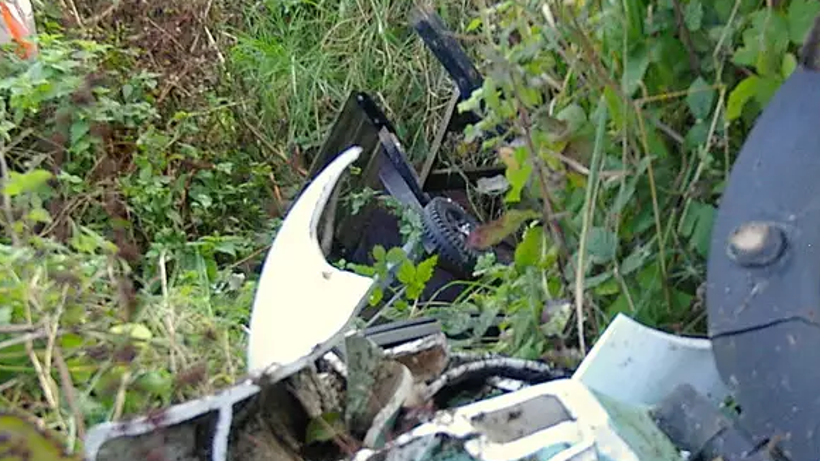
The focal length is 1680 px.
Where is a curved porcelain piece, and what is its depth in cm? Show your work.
Position in the image: (301, 282)
Edges: (277, 368), (349, 149)
Apparent span = √((349 − 277)² + (368 − 149)²) = 231 px
Physical span ≈ 15.8 cm
Distance = focal length × physical span / apparent span = 1680 × 15.8 / 231 = 114.9 cm
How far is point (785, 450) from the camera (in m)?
0.965
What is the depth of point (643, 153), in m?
1.119
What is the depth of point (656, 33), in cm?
111.4
